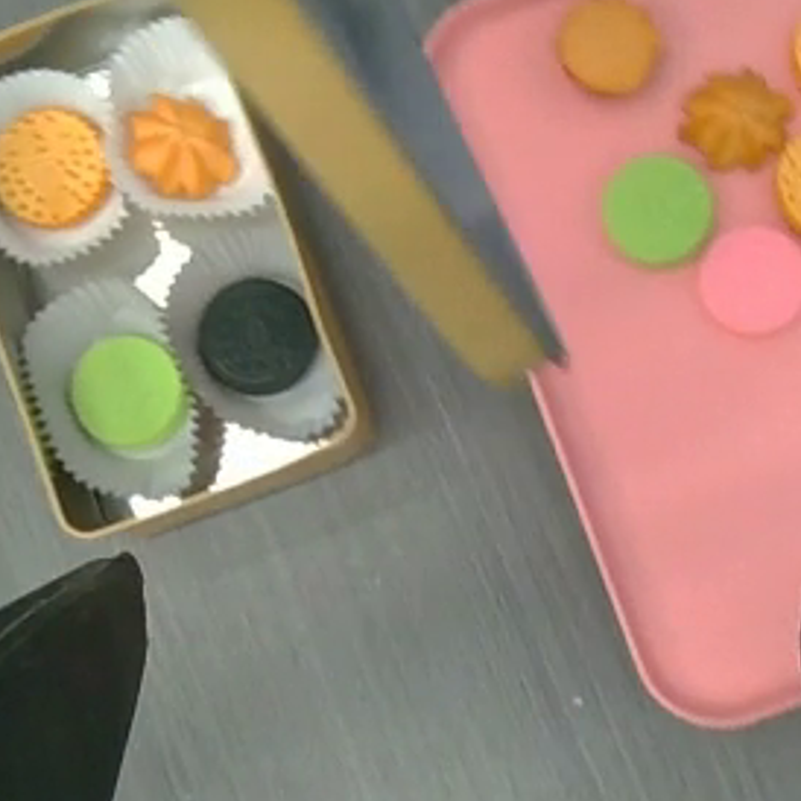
how wide the green cookie near <656, 200> is?
(A) 69 millimeters
(B) 26 millimeters
(C) 43 millimeters
Answer: (C)
distance from camera to the pink tray?
(A) 700 millimeters
(B) 293 millimeters
(C) 190 millimeters
(D) 453 millimeters
Answer: (D)
